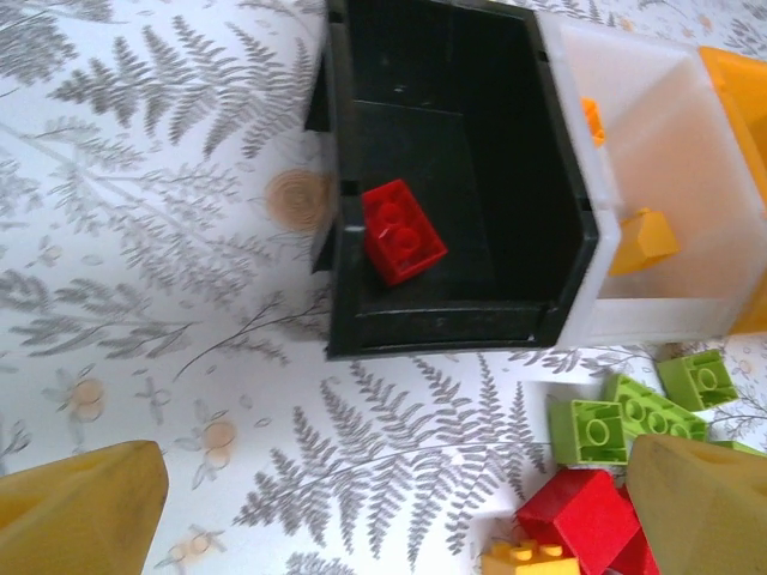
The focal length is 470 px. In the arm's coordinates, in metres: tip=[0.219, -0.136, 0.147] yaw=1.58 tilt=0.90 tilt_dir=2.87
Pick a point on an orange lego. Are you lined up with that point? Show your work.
Orange lego: at (531, 557)
Going straight down, the gripper lands at: (299, 472)
Offset right in the picture ≈ 0.100 m
Offset up in the picture ≈ -0.036 m
Picture right, in the arm's axes = (cos(yaw), sin(yaw)) = (cos(1.58), sin(1.58)) = (-0.009, 1.000)
Picture up, in the arm's axes = (-sin(yaw), cos(yaw)) = (-1.000, -0.009)
Move = offset right × picture right + offset up × picture up = 0.100 × (-0.009, 1.000) + (-0.036) × (-1.000, -0.009) = (0.035, 0.100) m
New position = tip + move = (0.219, -0.136) + (0.035, 0.100) = (0.254, -0.036) m
Distance to move = √(0.035² + 0.100²) = 0.106 m
Lined up (within 0.02 m)? 0.106 ≥ 0.02, so no
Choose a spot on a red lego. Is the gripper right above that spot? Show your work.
Red lego: at (403, 246)
Going straight down, the gripper lands at: (299, 472)
Offset right in the picture ≈ 0.045 m
Offset up in the picture ≈ 0.112 m
Picture right, in the arm's axes = (cos(yaw), sin(yaw)) = (cos(1.58), sin(1.58)) = (-0.009, 1.000)
Picture up, in the arm's axes = (-sin(yaw), cos(yaw)) = (-1.000, -0.009)
Move = offset right × picture right + offset up × picture up = 0.045 × (-0.009, 1.000) + 0.112 × (-1.000, -0.009) = (-0.112, 0.044) m
New position = tip + move = (0.219, -0.136) + (-0.112, 0.044) = (0.107, -0.092) m
Distance to move = √((-0.112)² + 0.044²) = 0.120 m
Lined up (within 0.02 m)? 0.120 ≥ 0.02, so no
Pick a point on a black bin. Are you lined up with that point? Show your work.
Black bin: at (435, 96)
Going straight down, the gripper lands at: (299, 472)
Offset right in the picture ≈ 0.071 m
Offset up in the picture ≈ 0.227 m
Picture right, in the arm's axes = (cos(yaw), sin(yaw)) = (cos(1.58), sin(1.58)) = (-0.009, 1.000)
Picture up, in the arm's axes = (-sin(yaw), cos(yaw)) = (-1.000, -0.009)
Move = offset right × picture right + offset up × picture up = 0.071 × (-0.009, 1.000) + 0.227 × (-1.000, -0.009) = (-0.228, 0.069) m
New position = tip + move = (0.219, -0.136) + (-0.228, 0.069) = (-0.009, -0.067) m
Distance to move = √((-0.228)² + 0.069²) = 0.238 m
Lined up (within 0.02 m)? 0.238 ≥ 0.02, so no
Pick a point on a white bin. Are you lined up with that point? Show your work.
White bin: at (669, 158)
Going straight down, the gripper lands at: (299, 472)
Offset right in the picture ≈ 0.223 m
Offset up in the picture ≈ 0.191 m
Picture right, in the arm's axes = (cos(yaw), sin(yaw)) = (cos(1.58), sin(1.58)) = (-0.009, 1.000)
Picture up, in the arm's axes = (-sin(yaw), cos(yaw)) = (-1.000, -0.009)
Move = offset right × picture right + offset up × picture up = 0.223 × (-0.009, 1.000) + 0.191 × (-1.000, -0.009) = (-0.193, 0.221) m
New position = tip + move = (0.219, -0.136) + (-0.193, 0.221) = (0.026, 0.085) m
Distance to move = √((-0.193)² + 0.221²) = 0.293 m
Lined up (within 0.02 m)? 0.293 ≥ 0.02, so no
